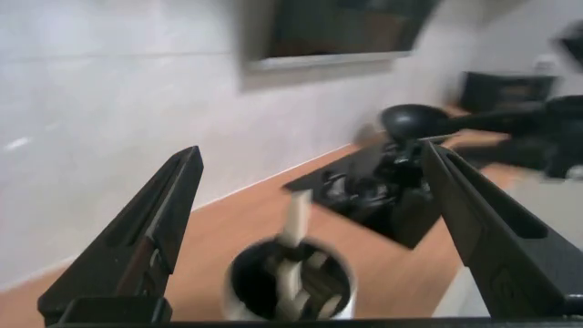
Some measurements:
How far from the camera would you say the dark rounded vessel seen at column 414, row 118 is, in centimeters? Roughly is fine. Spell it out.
One hundred twenty-two centimetres
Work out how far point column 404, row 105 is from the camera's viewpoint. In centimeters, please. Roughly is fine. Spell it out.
One hundred twenty-eight centimetres
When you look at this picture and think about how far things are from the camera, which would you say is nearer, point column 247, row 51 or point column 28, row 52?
Point column 28, row 52
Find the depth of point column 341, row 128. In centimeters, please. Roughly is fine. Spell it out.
One hundred twenty-nine centimetres
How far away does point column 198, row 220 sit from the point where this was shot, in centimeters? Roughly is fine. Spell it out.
Seventy-seven centimetres
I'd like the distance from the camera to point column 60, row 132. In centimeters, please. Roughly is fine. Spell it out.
Fifty-six centimetres
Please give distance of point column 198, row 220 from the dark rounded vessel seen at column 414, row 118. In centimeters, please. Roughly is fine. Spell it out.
Ninety-four centimetres
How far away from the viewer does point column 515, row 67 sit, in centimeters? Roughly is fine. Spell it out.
One hundred seventy centimetres
